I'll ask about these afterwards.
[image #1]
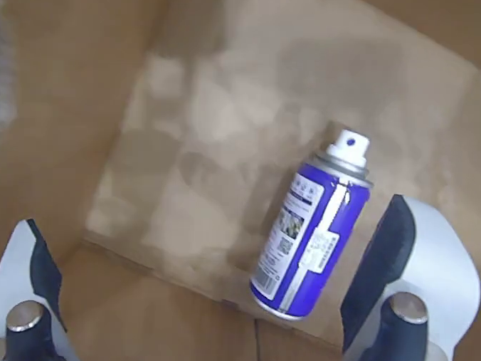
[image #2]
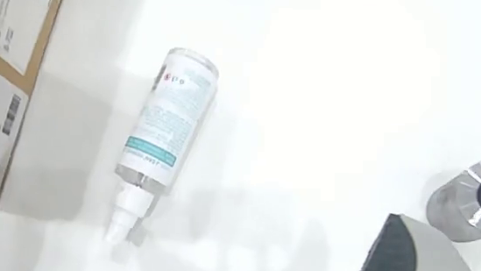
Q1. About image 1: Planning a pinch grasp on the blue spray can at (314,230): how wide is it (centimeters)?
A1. Around 4.2 centimetres.

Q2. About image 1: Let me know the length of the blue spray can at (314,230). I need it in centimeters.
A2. Around 11.7 centimetres.

